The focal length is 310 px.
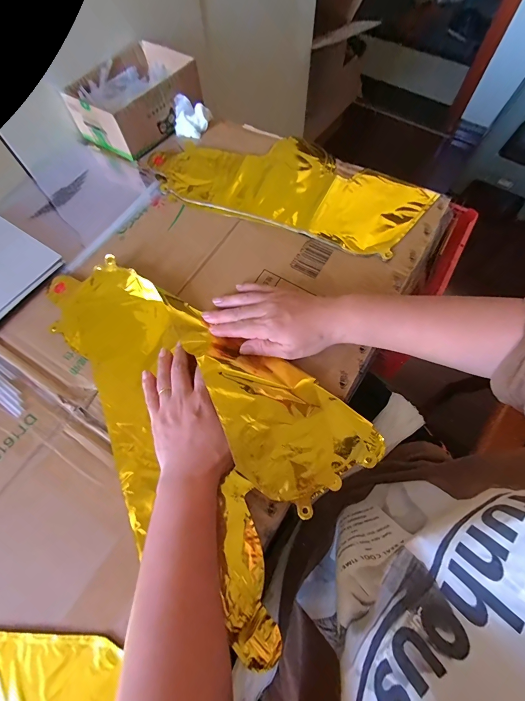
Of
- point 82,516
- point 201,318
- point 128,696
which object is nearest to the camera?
point 128,696

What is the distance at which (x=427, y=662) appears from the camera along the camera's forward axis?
17.2 cm

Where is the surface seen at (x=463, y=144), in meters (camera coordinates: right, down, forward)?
(1.044, -1.072, 1.637)

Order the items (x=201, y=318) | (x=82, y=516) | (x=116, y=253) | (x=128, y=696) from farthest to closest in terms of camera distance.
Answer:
(x=116, y=253) > (x=201, y=318) > (x=82, y=516) > (x=128, y=696)

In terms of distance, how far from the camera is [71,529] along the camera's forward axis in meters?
0.31

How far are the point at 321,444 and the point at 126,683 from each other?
0.23 meters

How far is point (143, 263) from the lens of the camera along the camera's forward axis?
438 millimetres

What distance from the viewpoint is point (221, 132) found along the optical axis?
550mm

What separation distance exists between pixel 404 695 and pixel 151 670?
0.497 feet

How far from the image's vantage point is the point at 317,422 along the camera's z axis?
0.33m

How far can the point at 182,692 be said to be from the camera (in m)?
0.19

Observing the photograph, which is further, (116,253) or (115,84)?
(115,84)

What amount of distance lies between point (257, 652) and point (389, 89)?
2.22 m

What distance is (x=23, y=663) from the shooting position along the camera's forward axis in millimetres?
266

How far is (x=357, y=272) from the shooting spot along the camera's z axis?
0.42m

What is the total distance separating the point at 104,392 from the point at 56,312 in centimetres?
13.3

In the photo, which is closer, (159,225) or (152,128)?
(159,225)

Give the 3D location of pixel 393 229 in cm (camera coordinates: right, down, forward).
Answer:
(18.5, -17.0, 44.4)

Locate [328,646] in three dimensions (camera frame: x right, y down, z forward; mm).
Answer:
(59, 263, 280)

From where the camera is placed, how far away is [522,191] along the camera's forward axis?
5.037ft

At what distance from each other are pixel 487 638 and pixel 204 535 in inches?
7.72

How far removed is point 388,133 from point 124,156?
173.3 cm

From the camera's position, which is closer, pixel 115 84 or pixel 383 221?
pixel 383 221
